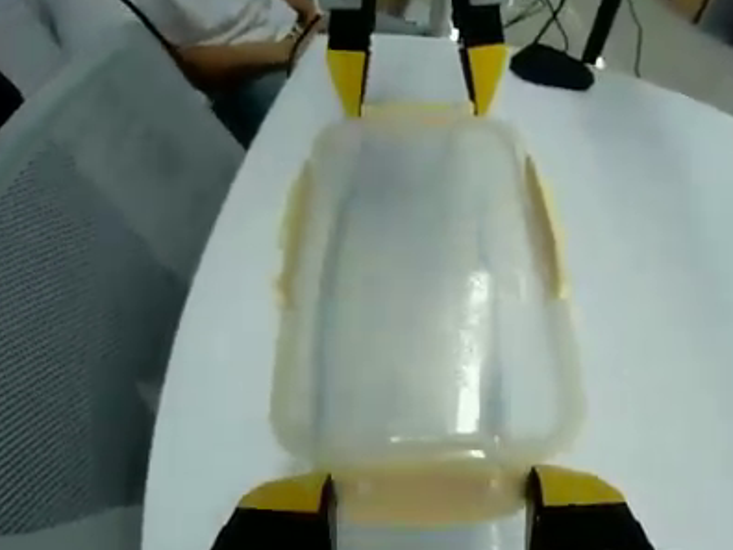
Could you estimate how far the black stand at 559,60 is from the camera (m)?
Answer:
0.360
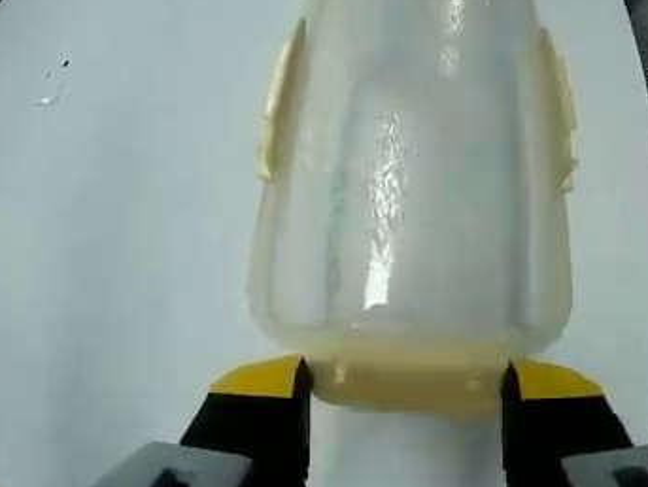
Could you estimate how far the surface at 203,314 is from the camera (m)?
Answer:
0.248
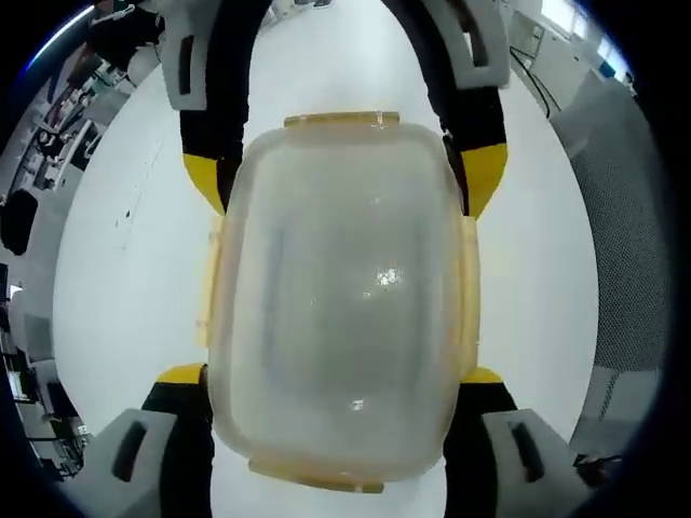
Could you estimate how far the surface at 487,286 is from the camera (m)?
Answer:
0.141
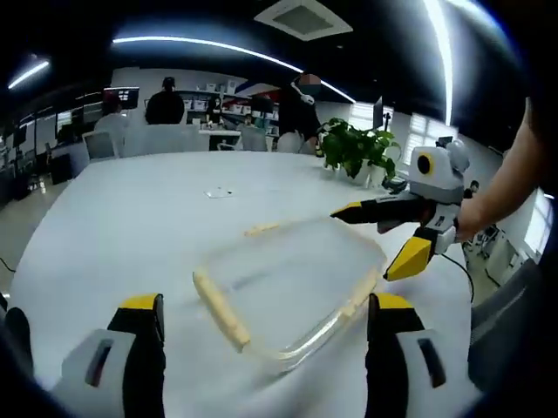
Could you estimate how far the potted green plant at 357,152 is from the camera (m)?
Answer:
0.664
